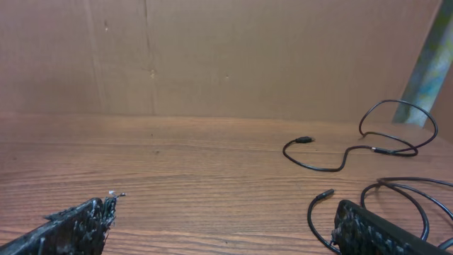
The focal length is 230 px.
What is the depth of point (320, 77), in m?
0.585
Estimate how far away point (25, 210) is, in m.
0.323
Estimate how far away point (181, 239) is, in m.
0.288
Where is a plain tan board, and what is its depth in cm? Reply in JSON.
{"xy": [288, 59], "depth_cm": 56.8}
